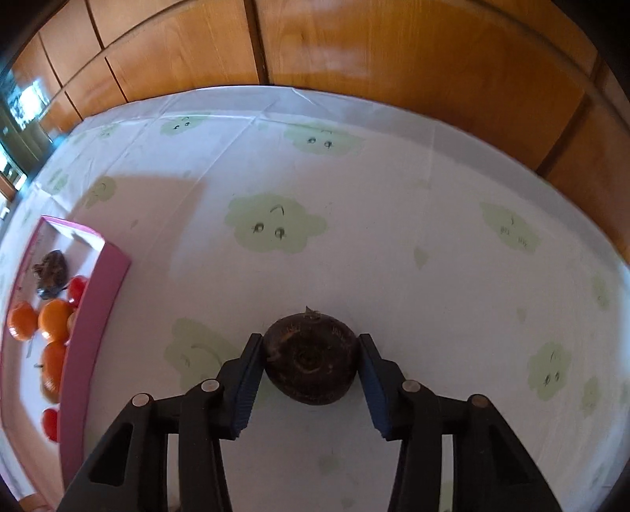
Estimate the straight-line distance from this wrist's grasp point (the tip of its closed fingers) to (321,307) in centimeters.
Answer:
1.9

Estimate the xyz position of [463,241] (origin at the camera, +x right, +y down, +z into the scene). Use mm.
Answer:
(106, -23, 142)

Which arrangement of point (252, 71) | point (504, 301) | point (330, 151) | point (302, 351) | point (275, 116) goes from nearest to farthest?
point (302, 351) < point (504, 301) < point (330, 151) < point (275, 116) < point (252, 71)

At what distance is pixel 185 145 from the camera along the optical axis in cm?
19.0

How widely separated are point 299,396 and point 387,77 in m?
0.300

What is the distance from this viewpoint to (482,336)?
0.388 feet

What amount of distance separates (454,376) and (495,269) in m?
0.081

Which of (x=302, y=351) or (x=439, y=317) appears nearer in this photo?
(x=302, y=351)

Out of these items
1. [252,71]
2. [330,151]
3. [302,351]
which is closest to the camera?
[302,351]

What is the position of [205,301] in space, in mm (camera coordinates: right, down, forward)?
(-62, 16, 134)

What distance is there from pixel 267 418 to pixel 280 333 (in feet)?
0.166

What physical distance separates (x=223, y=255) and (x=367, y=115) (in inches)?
7.40

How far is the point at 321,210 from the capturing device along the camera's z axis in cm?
15.4

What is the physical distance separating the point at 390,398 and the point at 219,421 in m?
0.056

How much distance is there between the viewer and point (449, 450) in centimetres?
9.6

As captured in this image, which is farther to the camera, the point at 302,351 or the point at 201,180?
the point at 201,180

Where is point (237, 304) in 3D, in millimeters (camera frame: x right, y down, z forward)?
(-41, 17, 133)

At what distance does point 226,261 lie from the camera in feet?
0.469

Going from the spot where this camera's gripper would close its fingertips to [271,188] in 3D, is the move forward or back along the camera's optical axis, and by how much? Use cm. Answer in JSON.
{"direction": "forward", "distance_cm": 3.3}

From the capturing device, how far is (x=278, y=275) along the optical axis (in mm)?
139

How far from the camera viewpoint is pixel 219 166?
17.5 centimetres

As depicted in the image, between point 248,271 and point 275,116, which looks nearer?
point 248,271

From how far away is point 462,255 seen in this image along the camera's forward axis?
13.8 centimetres

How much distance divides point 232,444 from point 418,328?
12.1 cm

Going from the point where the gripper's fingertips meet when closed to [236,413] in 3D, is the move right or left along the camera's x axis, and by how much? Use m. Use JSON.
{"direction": "left", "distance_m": 0.025}

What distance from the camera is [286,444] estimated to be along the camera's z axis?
0.339 ft

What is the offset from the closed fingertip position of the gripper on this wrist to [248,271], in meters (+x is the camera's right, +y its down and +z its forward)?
(-0.037, -0.039, 0.011)
